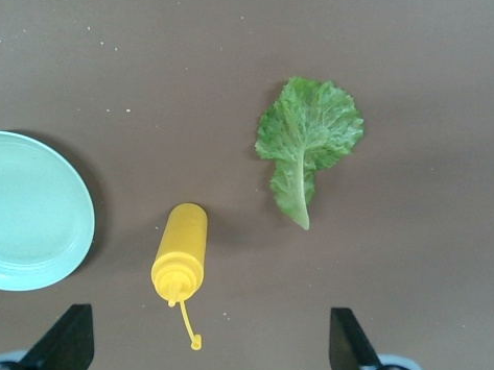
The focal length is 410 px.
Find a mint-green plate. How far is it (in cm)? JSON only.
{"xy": [5, 217], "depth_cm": 48.2}
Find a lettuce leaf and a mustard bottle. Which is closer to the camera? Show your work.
Lettuce leaf: at (309, 128), depth ≈ 45.8 cm
Mustard bottle: at (178, 271), depth ≈ 34.9 cm
Depths: 34.9 < 45.8
Closer: mustard bottle
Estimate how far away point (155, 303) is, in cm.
53.2
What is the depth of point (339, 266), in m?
0.529
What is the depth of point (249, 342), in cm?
55.7
